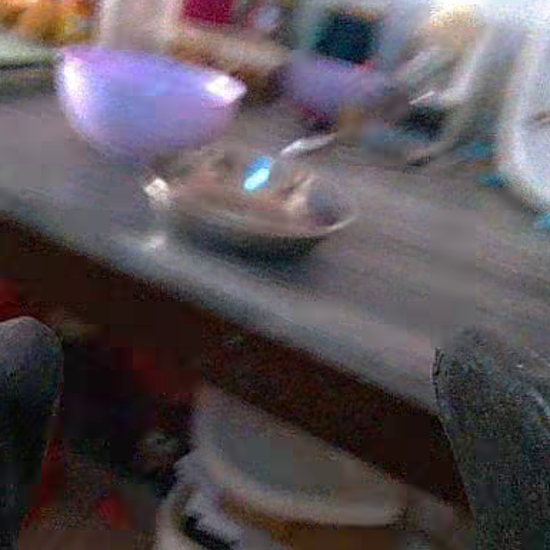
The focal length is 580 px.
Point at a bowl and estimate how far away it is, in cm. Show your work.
Pixel: (142, 106)
Edges: (58, 92), (230, 122)
Apparent size = √((230 - 58)² + (122 - 92)²) = 175 px
Physical size ≈ 11.9 cm
Distance from the camera = focal length × physical size / apparent size = 580 × 11.9 / 175 = 39.4 cm
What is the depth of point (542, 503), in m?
0.07
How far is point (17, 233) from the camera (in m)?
0.32
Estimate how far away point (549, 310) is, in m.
0.35
